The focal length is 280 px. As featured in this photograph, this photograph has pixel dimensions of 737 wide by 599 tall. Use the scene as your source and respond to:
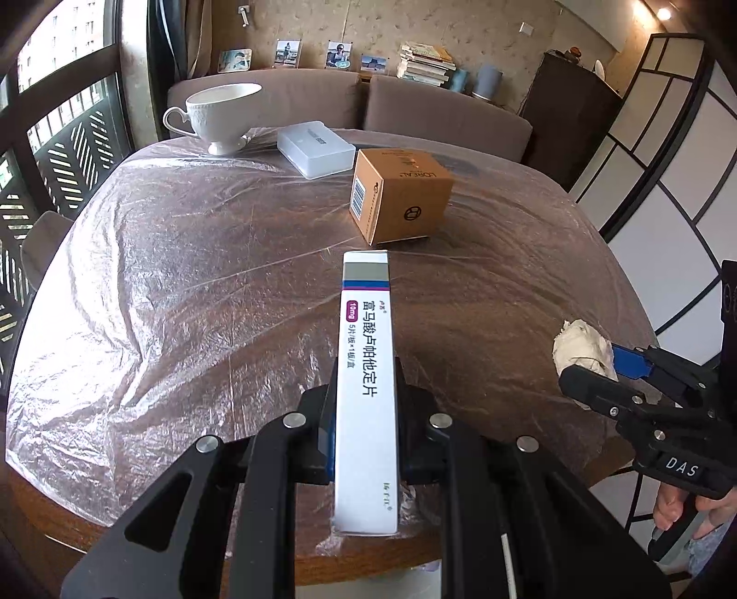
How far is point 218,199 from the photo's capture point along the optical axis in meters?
0.210

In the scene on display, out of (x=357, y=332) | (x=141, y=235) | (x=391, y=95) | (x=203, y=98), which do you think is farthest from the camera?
(x=391, y=95)

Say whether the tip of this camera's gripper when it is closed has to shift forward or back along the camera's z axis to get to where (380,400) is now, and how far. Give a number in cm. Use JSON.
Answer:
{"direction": "back", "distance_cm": 5.9}

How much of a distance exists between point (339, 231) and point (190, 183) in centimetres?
16.3

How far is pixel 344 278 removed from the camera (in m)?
0.095

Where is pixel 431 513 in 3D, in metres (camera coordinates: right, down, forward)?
(0.033, 0.106, 0.110)

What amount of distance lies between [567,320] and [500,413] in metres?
0.120

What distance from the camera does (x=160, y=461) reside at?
9.9cm

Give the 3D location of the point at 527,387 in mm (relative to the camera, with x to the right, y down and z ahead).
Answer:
(107, 56, 159)

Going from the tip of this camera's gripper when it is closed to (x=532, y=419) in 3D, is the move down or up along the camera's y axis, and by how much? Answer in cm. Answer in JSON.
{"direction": "down", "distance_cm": 4.0}

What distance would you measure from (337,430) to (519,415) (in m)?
0.136

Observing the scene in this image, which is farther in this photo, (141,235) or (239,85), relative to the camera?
(239,85)

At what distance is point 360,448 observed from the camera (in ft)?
0.211

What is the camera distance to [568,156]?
1.153 meters

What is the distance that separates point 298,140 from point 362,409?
25.8 cm

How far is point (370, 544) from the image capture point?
0.098 metres

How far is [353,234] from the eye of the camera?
0.209 metres

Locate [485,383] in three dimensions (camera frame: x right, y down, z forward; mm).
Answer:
(73, 50, 157)

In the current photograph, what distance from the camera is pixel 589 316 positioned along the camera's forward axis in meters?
0.209

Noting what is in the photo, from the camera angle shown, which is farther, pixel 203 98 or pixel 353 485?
pixel 203 98

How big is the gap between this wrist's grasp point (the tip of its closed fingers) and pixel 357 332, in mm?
54

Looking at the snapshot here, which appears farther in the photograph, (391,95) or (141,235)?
(391,95)

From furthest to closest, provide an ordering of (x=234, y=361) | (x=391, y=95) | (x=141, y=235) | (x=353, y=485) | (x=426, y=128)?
(x=426, y=128), (x=391, y=95), (x=141, y=235), (x=234, y=361), (x=353, y=485)

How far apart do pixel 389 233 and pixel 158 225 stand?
192 mm

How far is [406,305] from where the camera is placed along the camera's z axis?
18.0 cm

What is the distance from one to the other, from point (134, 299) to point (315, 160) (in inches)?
7.40

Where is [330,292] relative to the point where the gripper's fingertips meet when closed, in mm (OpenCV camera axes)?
(-22, -40, 45)
